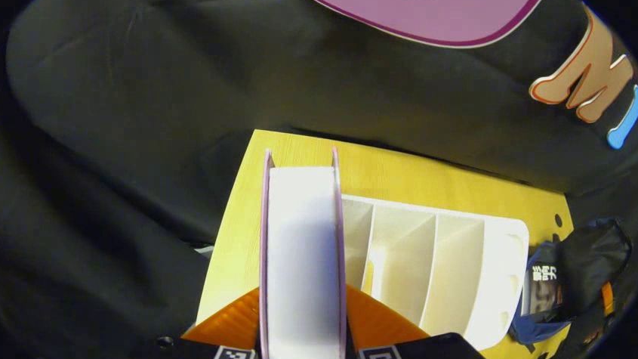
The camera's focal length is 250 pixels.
Judging from the image, how far is pixel [500, 181] from pixel [400, 159]? Give it in mm. No need to be exact.
324 millimeters.
Find the distance between pixel [500, 181] and the camera. Give it in mm. No need to be exact.
508 millimeters.
Estimate the distance from the camera to pixel [217, 275]. Give it in mm. No need to be exact.
299 millimeters.
Which one's further back, pixel [251, 236] or pixel [400, 159]?
Pixel [400, 159].
How far back from the lens is pixel [423, 70]? Give it in mm. No need to be exact.
233 millimeters.
